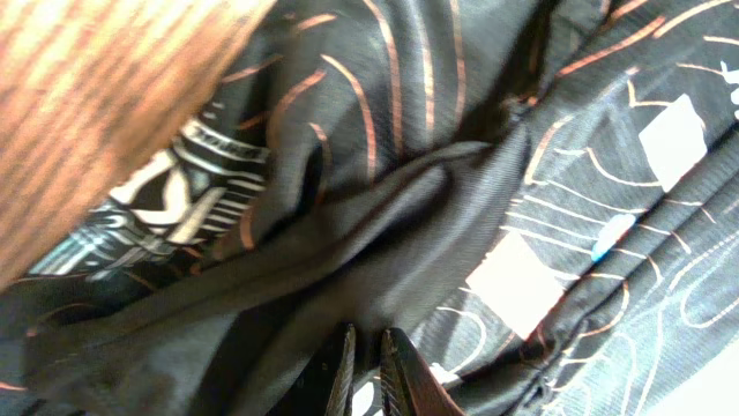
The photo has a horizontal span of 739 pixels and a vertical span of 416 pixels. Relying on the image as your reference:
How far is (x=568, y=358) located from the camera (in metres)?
0.150

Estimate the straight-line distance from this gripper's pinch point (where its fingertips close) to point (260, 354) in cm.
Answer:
2.8

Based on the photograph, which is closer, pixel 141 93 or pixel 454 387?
pixel 141 93

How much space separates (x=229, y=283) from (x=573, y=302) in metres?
0.130

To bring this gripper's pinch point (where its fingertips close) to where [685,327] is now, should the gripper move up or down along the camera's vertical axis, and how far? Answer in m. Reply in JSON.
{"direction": "down", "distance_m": 0.024}

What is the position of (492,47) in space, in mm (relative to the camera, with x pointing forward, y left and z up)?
(100, -33, 43)

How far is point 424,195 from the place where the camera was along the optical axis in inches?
3.38

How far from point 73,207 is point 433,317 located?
118mm

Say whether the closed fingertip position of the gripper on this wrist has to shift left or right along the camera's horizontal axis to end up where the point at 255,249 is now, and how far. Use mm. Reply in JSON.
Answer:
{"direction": "left", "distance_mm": 26}

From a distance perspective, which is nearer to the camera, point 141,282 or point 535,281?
point 141,282

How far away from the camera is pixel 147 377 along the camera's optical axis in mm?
94

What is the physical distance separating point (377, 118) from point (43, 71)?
3.04 inches

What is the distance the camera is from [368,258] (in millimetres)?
89

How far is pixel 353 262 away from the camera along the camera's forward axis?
0.295ft

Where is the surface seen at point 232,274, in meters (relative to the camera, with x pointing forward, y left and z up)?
(0.091, 0.033, -0.016)

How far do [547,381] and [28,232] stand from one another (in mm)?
179

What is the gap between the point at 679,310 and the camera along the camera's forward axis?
174 millimetres

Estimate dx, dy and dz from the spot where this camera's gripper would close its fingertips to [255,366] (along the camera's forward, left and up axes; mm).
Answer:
(2, 29, -8)

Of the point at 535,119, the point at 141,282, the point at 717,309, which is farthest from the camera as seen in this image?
the point at 717,309

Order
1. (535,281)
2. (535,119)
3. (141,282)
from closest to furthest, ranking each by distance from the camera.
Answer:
(535,119)
(141,282)
(535,281)

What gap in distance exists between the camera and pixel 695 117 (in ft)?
0.427

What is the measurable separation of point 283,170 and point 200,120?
0.076ft

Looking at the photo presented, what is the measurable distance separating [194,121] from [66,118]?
3.3cm

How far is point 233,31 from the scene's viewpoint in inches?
3.52

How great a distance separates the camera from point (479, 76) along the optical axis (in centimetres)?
10.1

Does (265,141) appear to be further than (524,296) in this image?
No

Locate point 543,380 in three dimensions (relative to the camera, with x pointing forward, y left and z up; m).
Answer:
(0.146, -0.068, -0.068)
